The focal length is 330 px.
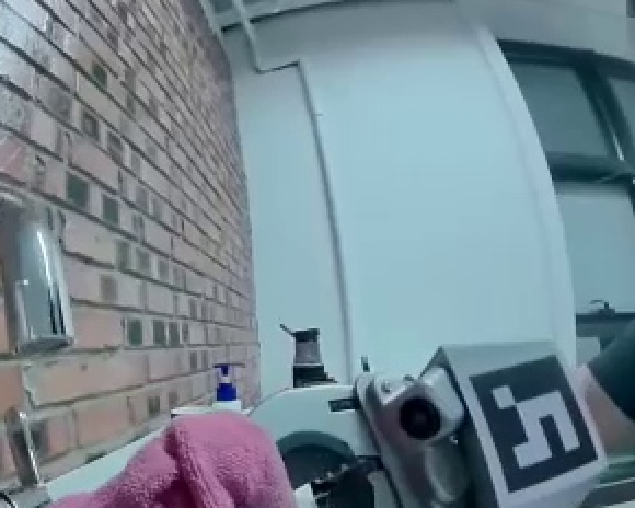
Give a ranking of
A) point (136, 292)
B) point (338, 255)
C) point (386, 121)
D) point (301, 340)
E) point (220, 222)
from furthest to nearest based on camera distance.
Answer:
point (386, 121), point (338, 255), point (220, 222), point (301, 340), point (136, 292)

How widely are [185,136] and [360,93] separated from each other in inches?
48.44

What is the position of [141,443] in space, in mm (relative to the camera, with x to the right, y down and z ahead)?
(-255, 284, 394)

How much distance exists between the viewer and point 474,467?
12.3 cm

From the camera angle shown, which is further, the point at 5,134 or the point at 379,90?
the point at 379,90

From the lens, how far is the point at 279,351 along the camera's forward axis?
146.8 centimetres

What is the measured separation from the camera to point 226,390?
0.429 metres

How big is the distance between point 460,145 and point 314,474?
187.4 centimetres

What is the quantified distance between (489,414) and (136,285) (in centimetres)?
50.3

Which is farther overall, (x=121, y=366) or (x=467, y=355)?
(x=121, y=366)

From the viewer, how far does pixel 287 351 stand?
4.818 feet

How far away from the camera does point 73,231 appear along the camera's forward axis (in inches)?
13.65

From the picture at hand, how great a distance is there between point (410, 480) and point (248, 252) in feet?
4.580

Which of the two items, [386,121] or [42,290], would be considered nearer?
[42,290]

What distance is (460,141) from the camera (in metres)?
1.752

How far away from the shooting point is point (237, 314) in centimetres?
113.7

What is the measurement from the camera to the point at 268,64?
1.875 meters

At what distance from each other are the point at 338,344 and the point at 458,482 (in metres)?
1.388

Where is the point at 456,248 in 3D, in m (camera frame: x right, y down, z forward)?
(0.629, -0.042, 1.613)

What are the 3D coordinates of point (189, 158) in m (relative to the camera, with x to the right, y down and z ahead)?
(-0.319, -0.267, 0.859)

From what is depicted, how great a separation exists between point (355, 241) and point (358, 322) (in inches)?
14.30

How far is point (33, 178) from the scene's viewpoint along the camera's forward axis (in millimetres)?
289

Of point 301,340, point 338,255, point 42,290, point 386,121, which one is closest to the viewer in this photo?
point 42,290
